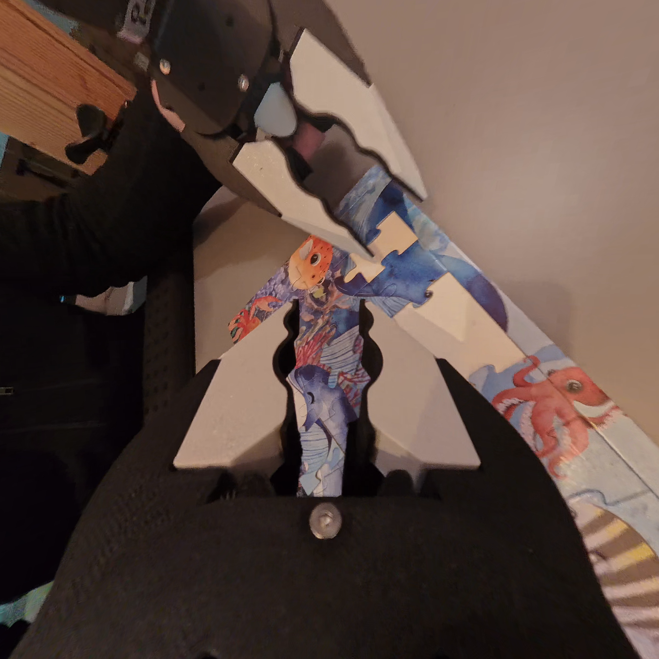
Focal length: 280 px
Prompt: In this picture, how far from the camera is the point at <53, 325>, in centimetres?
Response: I'd say 33.1 cm.

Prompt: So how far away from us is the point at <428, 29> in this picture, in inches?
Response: Somewhere near 8.7 in.

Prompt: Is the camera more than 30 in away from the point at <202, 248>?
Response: no

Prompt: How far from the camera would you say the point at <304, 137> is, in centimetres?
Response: 19.7 cm or so.

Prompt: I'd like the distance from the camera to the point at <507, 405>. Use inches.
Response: Approximately 5.9 in.

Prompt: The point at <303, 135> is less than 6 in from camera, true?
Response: no

